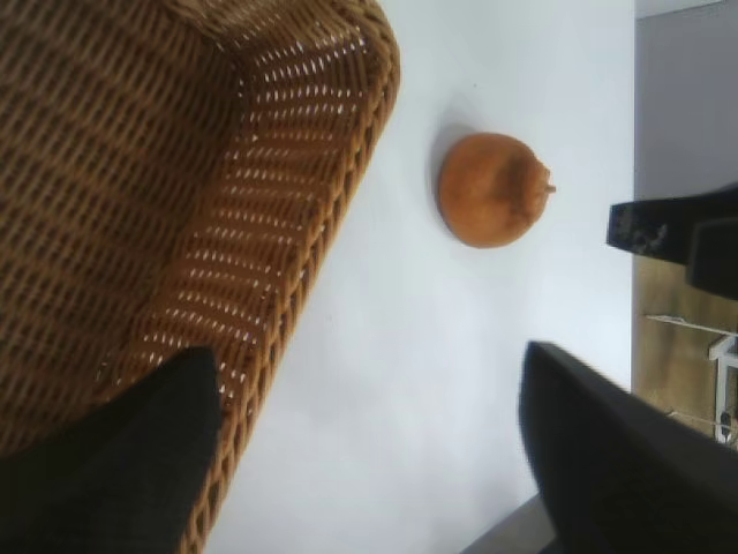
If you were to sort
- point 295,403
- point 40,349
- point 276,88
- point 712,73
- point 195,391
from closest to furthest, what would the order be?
point 195,391
point 40,349
point 276,88
point 295,403
point 712,73

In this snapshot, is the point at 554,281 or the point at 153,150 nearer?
the point at 153,150

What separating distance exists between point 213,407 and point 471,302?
402 mm

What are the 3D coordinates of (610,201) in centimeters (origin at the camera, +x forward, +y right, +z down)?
(65.5, 25.6, -6.6)

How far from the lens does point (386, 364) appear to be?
445 millimetres

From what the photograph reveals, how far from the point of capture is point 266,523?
0.385 metres

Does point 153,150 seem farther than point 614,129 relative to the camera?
No

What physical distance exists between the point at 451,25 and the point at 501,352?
282 mm

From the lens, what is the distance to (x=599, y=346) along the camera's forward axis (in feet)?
2.190

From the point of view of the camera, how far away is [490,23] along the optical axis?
1.603ft

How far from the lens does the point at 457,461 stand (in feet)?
1.684

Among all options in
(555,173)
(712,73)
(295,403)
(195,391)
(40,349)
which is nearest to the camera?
(195,391)

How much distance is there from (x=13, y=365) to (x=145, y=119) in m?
0.127

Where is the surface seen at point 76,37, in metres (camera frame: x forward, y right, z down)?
(0.268, -0.134, -0.100)

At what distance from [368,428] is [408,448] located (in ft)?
0.166

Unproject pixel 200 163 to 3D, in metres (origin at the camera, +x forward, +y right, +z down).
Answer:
(0.312, -0.092, -0.051)

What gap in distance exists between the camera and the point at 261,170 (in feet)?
1.013

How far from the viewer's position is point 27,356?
26.8 centimetres

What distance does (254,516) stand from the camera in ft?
1.237

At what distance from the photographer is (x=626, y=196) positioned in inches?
26.78

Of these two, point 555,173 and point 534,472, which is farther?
point 555,173

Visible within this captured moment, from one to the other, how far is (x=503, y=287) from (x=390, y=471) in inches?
7.41

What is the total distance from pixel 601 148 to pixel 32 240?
545mm
